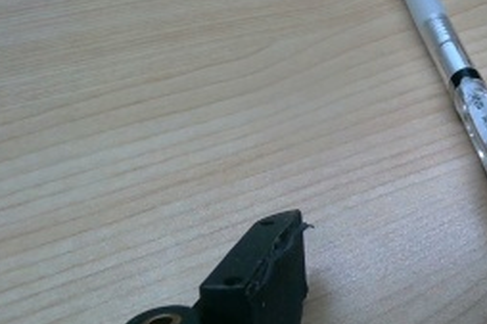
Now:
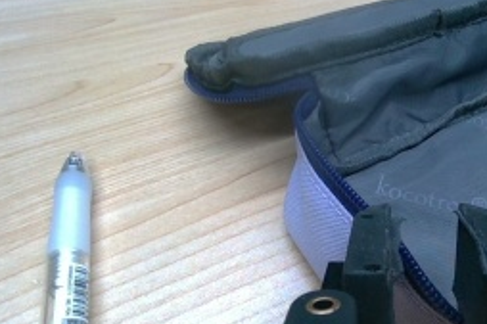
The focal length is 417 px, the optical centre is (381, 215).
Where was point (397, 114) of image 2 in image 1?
out of view
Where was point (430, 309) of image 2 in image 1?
moved
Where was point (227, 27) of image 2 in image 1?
out of view
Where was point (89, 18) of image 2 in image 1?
out of view
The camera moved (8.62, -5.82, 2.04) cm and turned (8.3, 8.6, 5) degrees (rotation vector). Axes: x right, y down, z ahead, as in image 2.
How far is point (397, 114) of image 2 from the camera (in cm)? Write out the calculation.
In image 1: out of view, so can't triangulate
Depth ≈ 18.3 cm
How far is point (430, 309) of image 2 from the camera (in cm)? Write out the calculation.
In image 1: it moved, so can't triangulate
Depth ≈ 9.0 cm
